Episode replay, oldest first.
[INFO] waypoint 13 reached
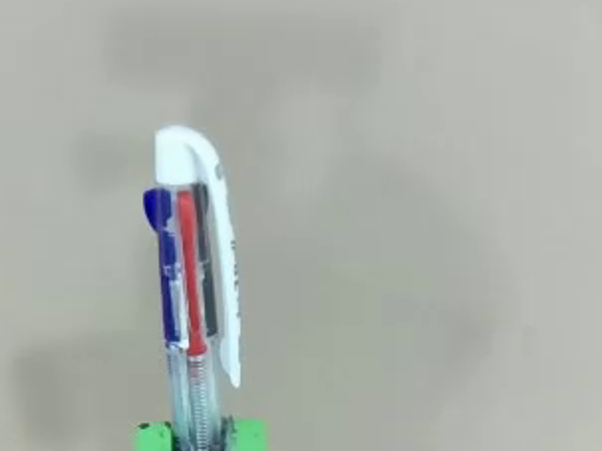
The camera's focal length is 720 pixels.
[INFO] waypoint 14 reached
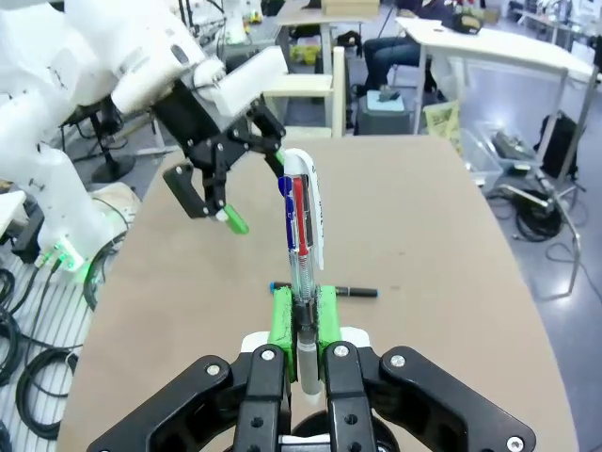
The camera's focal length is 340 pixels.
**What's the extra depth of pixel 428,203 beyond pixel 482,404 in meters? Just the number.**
0.437

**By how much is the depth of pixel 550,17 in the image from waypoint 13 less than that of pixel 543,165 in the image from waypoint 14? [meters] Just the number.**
1.554

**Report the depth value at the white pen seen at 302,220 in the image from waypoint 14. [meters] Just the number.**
0.123

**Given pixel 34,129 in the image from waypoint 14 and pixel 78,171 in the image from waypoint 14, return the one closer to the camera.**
pixel 34,129 in the image from waypoint 14

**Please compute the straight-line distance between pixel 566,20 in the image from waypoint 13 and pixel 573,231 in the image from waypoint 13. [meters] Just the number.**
0.072

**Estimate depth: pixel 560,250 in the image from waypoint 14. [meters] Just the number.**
1.444

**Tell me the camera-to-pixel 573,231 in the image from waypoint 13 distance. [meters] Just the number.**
0.241

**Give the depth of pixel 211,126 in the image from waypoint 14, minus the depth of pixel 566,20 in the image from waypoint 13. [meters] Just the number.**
0.071

